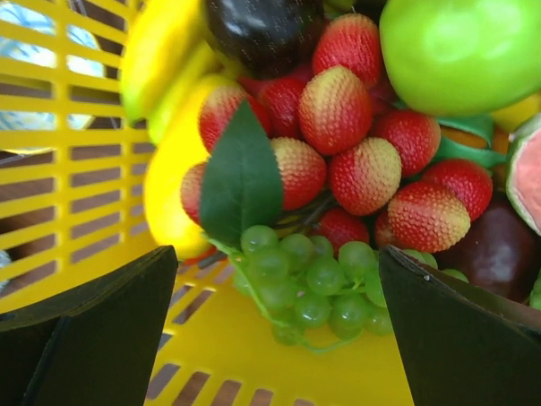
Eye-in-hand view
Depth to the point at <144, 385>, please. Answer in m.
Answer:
0.11 m
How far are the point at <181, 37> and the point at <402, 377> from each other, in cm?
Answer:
22 cm
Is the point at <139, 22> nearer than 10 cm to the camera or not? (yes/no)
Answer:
no
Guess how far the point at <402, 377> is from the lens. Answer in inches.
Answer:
7 in
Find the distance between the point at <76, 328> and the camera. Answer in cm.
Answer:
8 cm
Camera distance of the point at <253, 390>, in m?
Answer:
0.16 m
